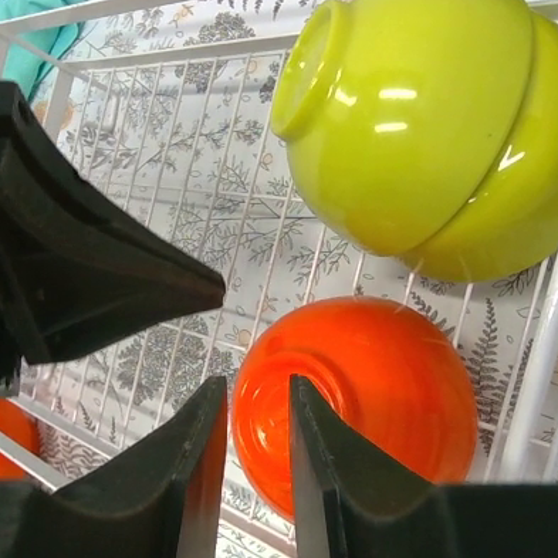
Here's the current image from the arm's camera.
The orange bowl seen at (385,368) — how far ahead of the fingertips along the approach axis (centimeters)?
The forward distance from the fingertips along the tool axis to the orange bowl seen at (385,368) is 3.7cm.
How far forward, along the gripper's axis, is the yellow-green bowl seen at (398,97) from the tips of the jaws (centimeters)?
Depth-wise, along the approach, the yellow-green bowl seen at (398,97) lies in front of the fingers by 8.9cm.
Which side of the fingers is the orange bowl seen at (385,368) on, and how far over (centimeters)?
Centering the tool tip on the orange bowl seen at (385,368) calls for a sideways translation of 4.7cm right.
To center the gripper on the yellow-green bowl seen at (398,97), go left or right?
Horizontally, the yellow-green bowl seen at (398,97) is offset from the gripper to the right.
